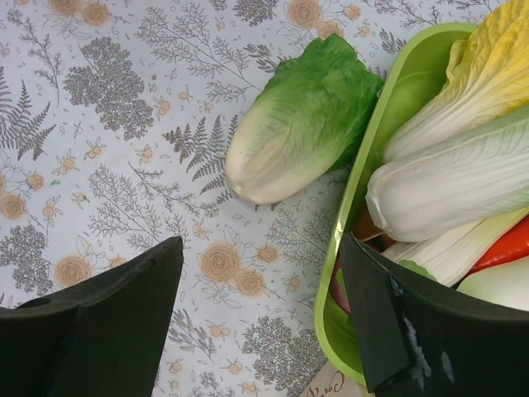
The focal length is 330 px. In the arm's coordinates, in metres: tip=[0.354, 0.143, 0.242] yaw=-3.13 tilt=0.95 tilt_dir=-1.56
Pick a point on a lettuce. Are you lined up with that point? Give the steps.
Lettuce: pixel (297, 124)
Spot straight below the gripper: (263, 233)
Offset right in the image ≈ 0.030 m
Offset up in the image ≈ 0.098 m
Image right, in the arm's axes = (cos(yaw), sin(yaw)) = (cos(-3.13), sin(-3.13)) = (-1.000, -0.012)
Image up, in the arm's axes = (-sin(yaw), cos(yaw)) = (0.012, -1.000)
Move = offset right × image right + offset up × image up = 0.030 × (-1.000, -0.012) + 0.098 × (0.012, -1.000) = (-0.029, -0.098) m
Target = tip + move = (0.354, 0.143) + (-0.029, -0.098) = (0.325, 0.045) m
Distance to move = √((-0.029)² + (-0.098)²) = 0.102 m
Lined up (within 0.02 m)? 0.102 ≥ 0.02, so no
